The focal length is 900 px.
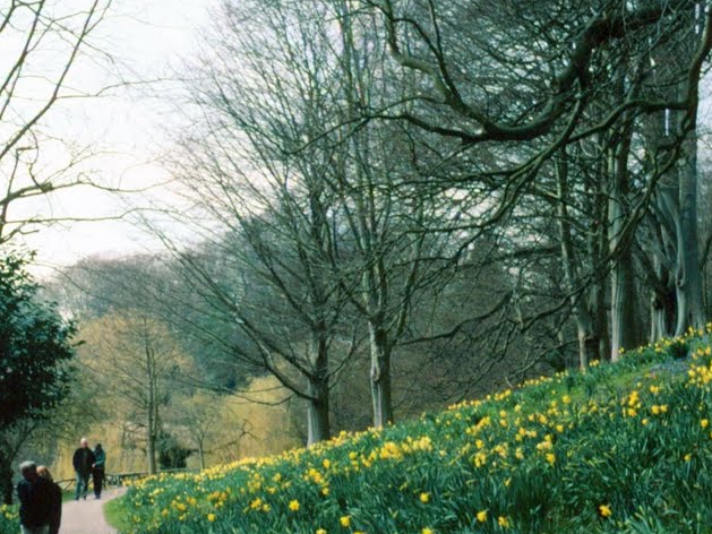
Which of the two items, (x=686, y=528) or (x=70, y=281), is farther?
(x=70, y=281)

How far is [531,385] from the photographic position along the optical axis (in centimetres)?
1260

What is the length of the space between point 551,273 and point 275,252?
713cm

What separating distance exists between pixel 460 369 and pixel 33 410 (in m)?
11.9

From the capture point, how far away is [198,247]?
20116 millimetres

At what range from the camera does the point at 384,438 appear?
1047 cm

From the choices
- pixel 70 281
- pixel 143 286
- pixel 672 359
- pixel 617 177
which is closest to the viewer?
pixel 672 359

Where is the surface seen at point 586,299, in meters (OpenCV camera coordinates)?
(4.64, 0.66, 18.17)

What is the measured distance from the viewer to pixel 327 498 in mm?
6509

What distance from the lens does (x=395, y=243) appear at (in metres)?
8.86

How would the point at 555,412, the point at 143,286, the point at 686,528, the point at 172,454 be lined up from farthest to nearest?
the point at 172,454, the point at 143,286, the point at 555,412, the point at 686,528

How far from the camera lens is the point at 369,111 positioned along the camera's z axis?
28.5 ft

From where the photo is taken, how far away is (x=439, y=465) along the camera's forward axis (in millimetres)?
6487

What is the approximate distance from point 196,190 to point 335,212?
10.3 feet

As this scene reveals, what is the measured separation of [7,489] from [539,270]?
13.3 m

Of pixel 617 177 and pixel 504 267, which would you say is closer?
pixel 617 177

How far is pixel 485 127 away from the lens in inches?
301

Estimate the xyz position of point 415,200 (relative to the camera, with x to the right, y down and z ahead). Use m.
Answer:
(0.67, -0.73, 10.10)

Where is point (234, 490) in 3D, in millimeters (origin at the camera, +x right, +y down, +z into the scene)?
(-1342, 2477, 9813)

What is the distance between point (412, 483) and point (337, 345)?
23.1 meters

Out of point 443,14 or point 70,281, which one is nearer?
point 443,14

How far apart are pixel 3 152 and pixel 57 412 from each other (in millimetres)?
19454

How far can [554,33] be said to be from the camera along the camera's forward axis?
42.4ft
